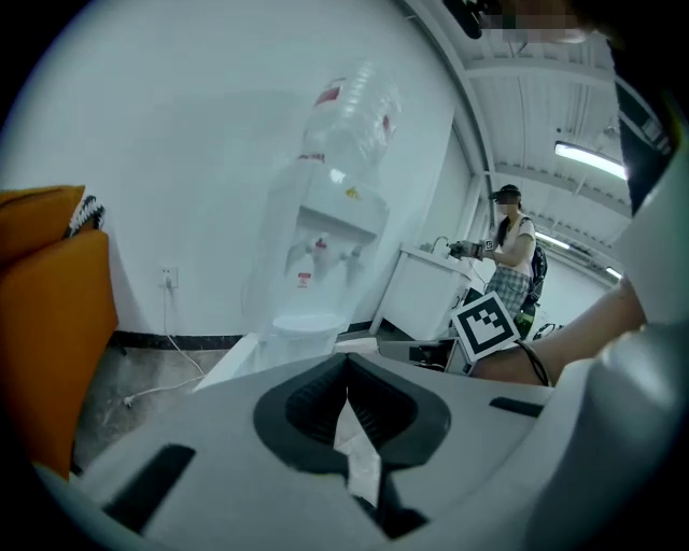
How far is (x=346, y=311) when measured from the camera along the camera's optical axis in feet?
1.740

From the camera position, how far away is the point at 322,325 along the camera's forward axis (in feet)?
1.487

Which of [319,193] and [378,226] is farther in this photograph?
[378,226]

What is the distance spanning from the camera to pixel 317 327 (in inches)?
17.18

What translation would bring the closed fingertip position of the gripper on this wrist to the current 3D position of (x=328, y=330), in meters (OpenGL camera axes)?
(-0.056, -0.114, -0.355)

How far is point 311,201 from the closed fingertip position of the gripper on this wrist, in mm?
301

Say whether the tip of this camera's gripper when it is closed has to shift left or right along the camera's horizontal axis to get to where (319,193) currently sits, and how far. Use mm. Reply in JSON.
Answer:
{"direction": "left", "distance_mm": 62}

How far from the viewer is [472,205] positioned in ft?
7.653

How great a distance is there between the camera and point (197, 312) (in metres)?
0.546

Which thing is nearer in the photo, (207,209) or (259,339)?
(259,339)

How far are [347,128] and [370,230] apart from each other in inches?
11.40

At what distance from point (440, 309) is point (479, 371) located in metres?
1.016

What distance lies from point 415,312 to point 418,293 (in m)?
0.147

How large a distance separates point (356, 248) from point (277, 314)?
268 mm

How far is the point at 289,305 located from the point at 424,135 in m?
1.488

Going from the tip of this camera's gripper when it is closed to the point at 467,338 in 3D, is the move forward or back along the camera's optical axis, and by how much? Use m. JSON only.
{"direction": "forward", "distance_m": 0.040}

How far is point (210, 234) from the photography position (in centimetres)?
48.8

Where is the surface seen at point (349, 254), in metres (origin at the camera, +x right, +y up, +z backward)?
(0.012, 0.057, -0.455)

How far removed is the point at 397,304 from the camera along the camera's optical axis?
4.063 ft

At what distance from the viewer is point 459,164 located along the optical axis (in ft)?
5.639

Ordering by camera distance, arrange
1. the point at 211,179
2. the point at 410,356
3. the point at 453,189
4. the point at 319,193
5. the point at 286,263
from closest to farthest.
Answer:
1. the point at 410,356
2. the point at 319,193
3. the point at 286,263
4. the point at 211,179
5. the point at 453,189

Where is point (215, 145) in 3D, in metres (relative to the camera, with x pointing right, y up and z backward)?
(-0.442, 0.442, -0.378)

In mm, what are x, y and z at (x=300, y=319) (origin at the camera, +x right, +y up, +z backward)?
(-124, -125, -439)

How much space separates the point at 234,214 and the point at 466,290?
6.348 ft

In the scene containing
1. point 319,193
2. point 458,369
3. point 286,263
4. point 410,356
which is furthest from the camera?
point 286,263

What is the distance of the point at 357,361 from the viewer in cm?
9.5

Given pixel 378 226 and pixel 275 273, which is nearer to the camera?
pixel 275 273
